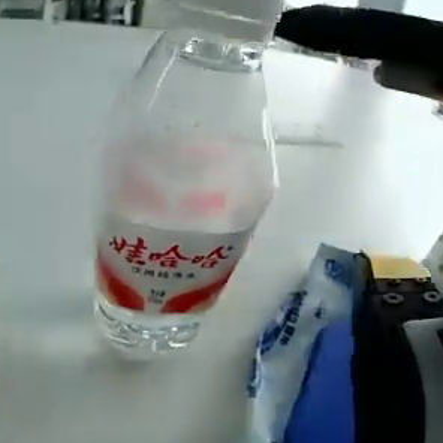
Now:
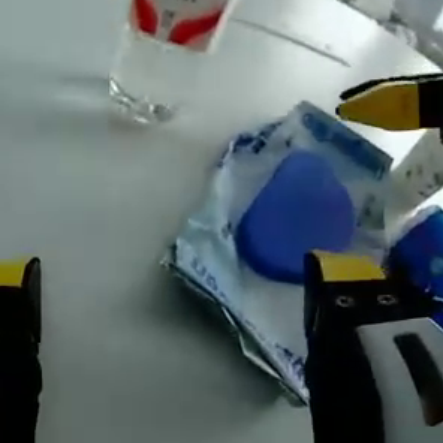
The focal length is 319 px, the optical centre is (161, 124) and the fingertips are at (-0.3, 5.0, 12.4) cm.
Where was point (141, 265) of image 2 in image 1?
out of view
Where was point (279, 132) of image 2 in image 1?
[306, 305]
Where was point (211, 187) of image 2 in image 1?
[250, 426]
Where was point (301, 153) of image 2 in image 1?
[333, 318]
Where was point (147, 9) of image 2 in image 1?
[124, 291]
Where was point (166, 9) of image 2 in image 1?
[152, 289]
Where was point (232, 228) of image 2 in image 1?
out of view
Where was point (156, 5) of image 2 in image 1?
[136, 287]
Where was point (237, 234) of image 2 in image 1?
out of view
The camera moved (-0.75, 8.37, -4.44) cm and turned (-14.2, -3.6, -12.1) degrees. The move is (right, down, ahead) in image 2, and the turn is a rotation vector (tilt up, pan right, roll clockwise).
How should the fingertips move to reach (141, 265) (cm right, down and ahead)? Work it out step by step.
Match in image 1: out of view, so can't triangulate
Depth ≈ 13.8 cm
Right of the camera ≈ -1.0 cm
Down from the camera ≈ 6.6 cm
Offset = (right, down, depth) - fingertips = (-1.0, 6.6, 13.8) - (-0.3, 5.0, 12.4) = (-0.7, 1.6, 1.4) cm
Between the fingers? maybe
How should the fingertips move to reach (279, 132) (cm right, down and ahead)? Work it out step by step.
Match in image 1: (306, 305)
Lens distortion: too large to triangulate
Depth ≈ 22.9 cm
Right of the camera ≈ 8.8 cm
Down from the camera ≈ 0.6 cm
Offset = (right, down, depth) - fingertips = (8.8, 0.6, 22.9) - (-0.3, 5.0, 12.4) = (9.1, -4.4, 10.5) cm
Between the fingers? no
